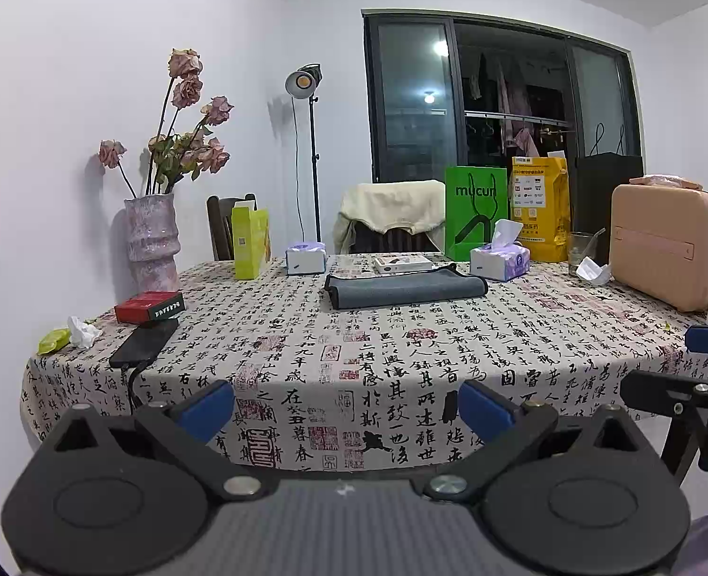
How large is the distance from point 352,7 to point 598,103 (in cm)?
210.6

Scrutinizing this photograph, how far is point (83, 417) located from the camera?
0.227ft

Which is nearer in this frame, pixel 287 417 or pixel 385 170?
pixel 287 417

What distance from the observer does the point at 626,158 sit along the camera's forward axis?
2.179ft

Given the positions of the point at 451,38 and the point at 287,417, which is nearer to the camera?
the point at 287,417

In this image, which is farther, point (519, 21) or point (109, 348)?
point (519, 21)

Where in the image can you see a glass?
(582, 252)

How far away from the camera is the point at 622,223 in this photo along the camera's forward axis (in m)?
0.627

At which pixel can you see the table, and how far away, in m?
(560, 339), 0.432 m

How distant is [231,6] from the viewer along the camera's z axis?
1.208 m

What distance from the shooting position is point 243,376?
393 mm

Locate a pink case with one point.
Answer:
[665, 252]

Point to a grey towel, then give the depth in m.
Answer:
(403, 288), 0.625 m

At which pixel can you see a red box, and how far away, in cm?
(149, 306), 55.8 cm

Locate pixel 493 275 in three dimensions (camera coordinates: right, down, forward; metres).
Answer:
(0.316, -0.028, 0.754)

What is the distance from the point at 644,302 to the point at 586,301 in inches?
6.04

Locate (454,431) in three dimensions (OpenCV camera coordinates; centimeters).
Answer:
(12.0, 16.9, 38.2)

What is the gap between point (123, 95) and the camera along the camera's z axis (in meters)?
0.655

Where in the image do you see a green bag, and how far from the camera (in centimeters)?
(476,213), 94.5 centimeters

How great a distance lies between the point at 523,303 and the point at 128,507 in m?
0.648

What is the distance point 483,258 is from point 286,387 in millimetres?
566

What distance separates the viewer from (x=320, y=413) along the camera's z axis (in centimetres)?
38.6

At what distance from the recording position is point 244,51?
1449mm
